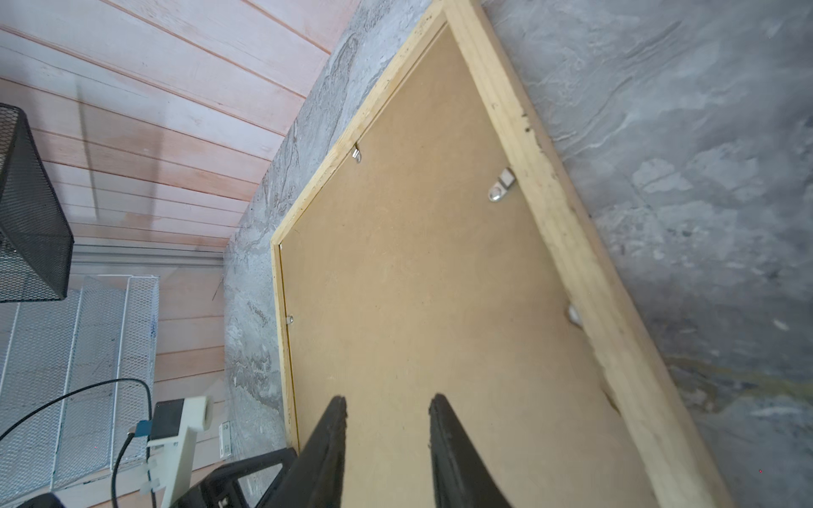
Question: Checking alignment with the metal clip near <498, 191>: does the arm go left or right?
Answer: right

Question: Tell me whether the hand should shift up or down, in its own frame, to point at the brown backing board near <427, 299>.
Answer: down

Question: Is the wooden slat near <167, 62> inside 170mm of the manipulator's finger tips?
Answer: No.

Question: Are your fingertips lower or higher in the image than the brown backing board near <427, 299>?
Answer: Lower.

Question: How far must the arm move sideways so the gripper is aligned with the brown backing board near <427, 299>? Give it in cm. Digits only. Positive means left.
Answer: -2.9

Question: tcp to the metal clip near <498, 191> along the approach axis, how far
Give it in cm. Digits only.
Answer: 8.6

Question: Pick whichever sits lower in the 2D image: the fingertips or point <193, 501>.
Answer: Point <193, 501>.

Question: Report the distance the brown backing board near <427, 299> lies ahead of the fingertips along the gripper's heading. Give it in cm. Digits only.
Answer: 9.1

